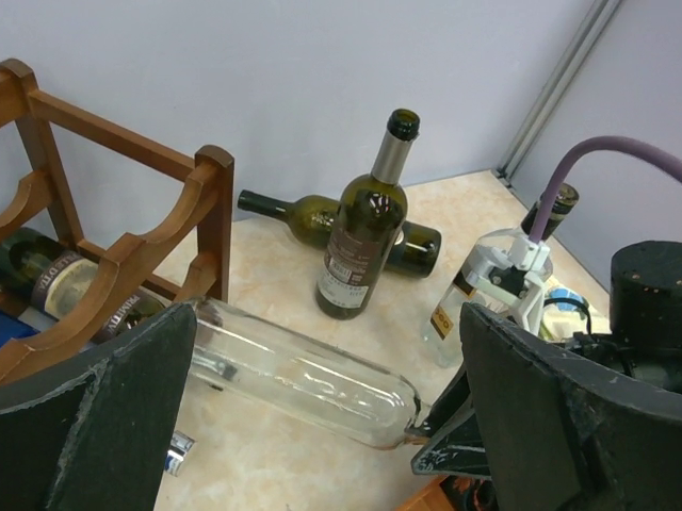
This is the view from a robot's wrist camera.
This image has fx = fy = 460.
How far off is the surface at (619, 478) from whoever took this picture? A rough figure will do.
7 cm
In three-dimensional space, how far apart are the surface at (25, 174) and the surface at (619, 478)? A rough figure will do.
60 cm
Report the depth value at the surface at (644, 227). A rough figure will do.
76 cm
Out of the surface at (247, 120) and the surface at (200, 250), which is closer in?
the surface at (200, 250)
